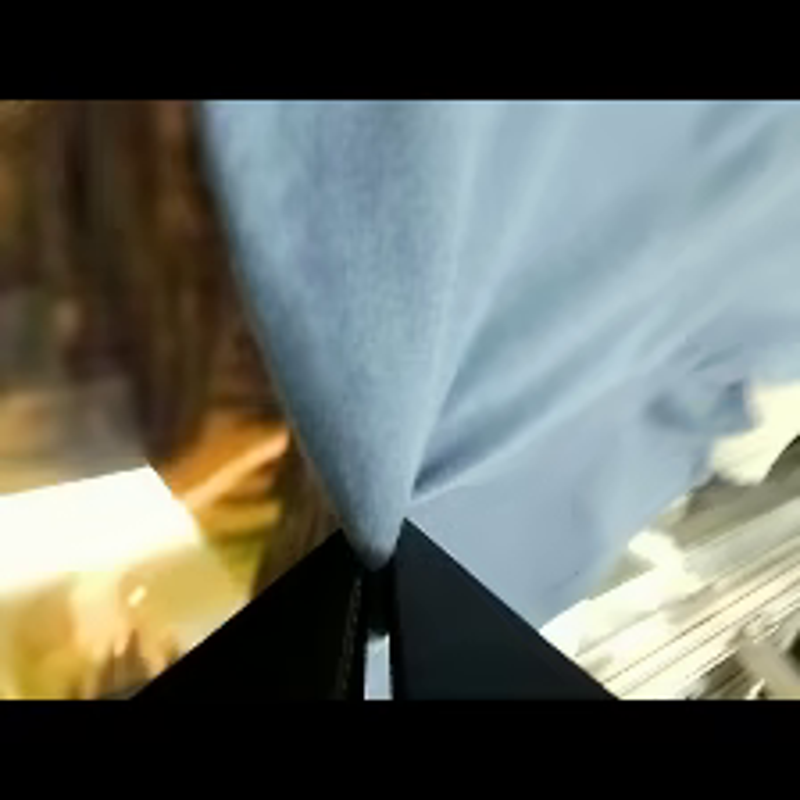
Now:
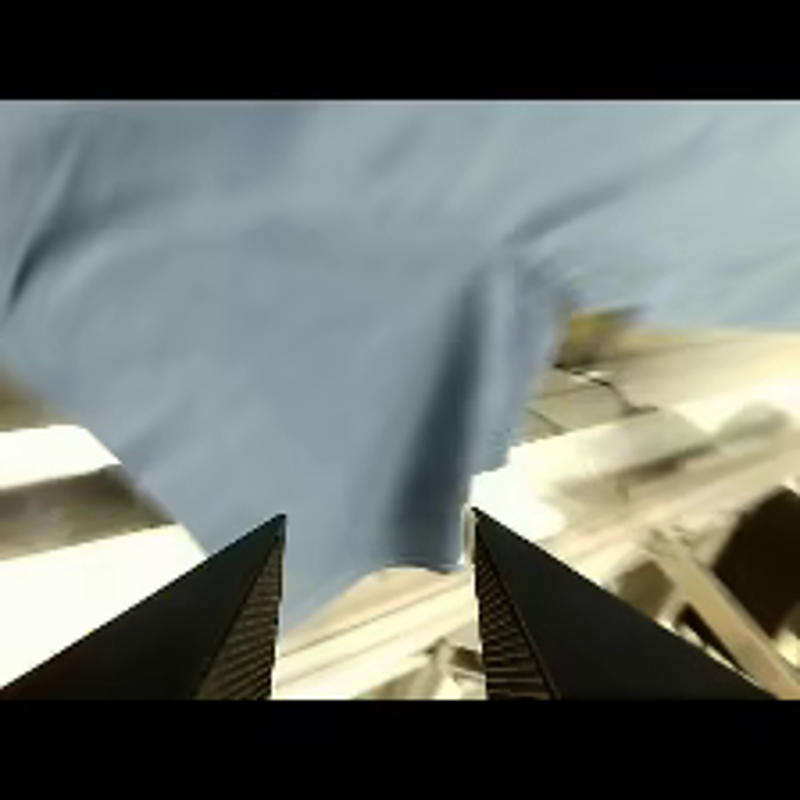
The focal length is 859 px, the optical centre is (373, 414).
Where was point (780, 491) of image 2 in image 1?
out of view
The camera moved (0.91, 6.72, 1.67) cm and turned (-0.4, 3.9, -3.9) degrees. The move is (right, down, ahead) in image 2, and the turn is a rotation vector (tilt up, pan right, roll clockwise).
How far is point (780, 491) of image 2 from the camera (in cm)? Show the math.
Same point in image 1: out of view, so can't triangulate
Depth ≈ 68.7 cm
